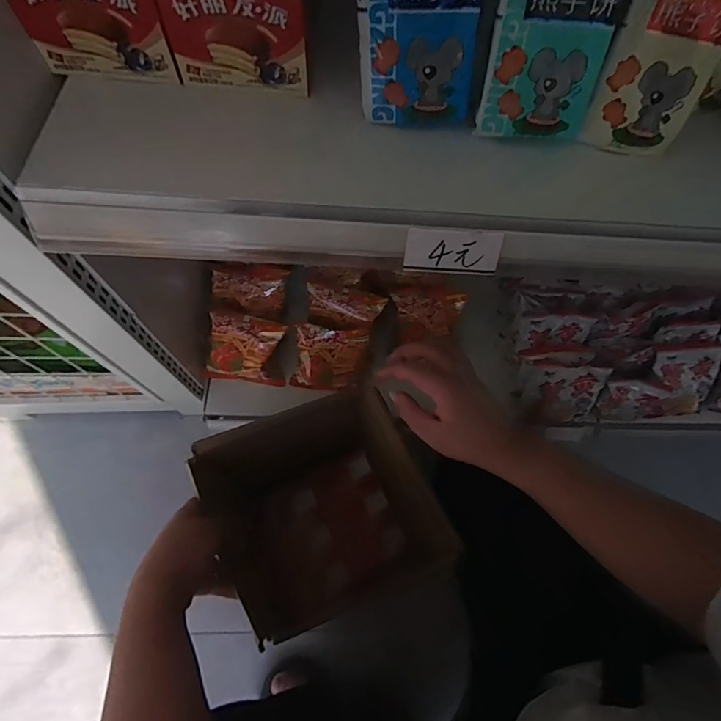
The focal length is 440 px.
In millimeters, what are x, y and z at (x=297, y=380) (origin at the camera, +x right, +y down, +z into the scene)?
(-111, 32, 807)

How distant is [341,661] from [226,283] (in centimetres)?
62.8

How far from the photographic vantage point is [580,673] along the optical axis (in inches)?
16.31

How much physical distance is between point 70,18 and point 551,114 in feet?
1.237

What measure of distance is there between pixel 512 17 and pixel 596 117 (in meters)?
0.108

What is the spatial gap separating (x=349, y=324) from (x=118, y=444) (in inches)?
20.22

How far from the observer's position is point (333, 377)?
774mm

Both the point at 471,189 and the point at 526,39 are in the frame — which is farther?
the point at 471,189

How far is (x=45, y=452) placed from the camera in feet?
2.844

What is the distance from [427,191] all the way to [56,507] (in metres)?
0.849

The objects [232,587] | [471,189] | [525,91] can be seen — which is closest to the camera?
[525,91]

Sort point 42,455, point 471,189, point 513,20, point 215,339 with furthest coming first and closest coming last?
point 42,455 → point 215,339 → point 471,189 → point 513,20

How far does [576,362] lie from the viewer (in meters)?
0.725

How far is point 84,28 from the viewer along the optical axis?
1.106 ft

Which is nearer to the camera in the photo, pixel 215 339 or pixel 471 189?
pixel 471 189

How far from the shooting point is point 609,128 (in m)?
0.345

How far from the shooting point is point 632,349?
0.747 m

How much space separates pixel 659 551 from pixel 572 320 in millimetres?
434

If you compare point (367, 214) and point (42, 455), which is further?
point (42, 455)

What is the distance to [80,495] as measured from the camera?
0.858 m

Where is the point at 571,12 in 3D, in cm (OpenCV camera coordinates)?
(14.9, -24.6, 28.9)

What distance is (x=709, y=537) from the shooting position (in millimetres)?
399

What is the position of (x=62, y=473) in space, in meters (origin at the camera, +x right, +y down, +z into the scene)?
(-0.544, 0.203, 0.862)
